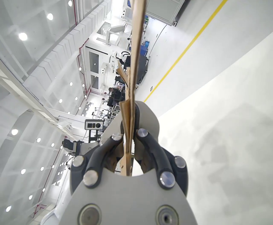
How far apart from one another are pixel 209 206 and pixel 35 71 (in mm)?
4647

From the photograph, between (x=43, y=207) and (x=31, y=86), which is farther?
(x=43, y=207)

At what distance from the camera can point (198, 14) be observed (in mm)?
1404

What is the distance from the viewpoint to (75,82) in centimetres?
574.1

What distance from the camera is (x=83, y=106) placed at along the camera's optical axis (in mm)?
6188

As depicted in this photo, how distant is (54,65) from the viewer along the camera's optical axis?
360.3cm

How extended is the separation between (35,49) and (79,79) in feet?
8.598

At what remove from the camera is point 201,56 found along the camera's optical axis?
118.2 centimetres

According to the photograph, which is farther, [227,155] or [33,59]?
[33,59]

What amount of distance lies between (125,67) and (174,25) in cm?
143.6

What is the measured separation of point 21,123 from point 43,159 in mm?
2501

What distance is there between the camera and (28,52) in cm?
301.2

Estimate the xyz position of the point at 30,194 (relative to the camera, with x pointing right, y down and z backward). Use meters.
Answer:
(-4.867, 4.120, -4.229)

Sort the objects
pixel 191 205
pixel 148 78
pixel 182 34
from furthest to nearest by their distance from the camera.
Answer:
pixel 148 78, pixel 182 34, pixel 191 205

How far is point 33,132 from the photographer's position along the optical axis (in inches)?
156.79

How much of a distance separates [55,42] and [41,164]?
5698 millimetres

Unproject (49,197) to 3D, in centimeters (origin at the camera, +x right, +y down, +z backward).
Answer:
(-452.3, 492.9, -500.9)

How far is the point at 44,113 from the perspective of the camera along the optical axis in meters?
3.699

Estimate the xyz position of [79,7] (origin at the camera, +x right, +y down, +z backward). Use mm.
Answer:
(-2201, -4195, -3926)

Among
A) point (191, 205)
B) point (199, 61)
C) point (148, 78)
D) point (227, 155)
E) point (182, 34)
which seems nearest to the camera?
point (227, 155)

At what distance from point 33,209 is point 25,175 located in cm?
221.4

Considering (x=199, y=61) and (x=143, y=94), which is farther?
(x=143, y=94)

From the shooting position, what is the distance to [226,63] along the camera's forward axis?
85.0 centimetres
